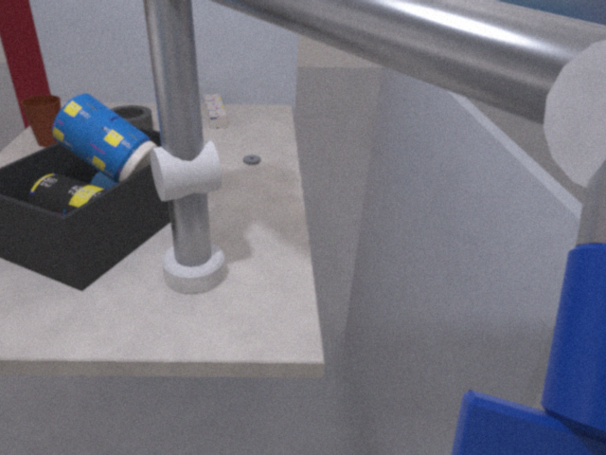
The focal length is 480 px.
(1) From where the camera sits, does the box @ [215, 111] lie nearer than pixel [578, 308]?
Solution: no
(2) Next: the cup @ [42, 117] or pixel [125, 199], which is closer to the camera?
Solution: pixel [125, 199]
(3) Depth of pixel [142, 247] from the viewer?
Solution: 0.755 m
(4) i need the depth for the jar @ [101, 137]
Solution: 0.692 m
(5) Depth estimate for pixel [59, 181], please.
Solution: 0.735 m
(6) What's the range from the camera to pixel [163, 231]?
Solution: 0.797 m
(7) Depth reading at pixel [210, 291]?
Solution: 0.677 m
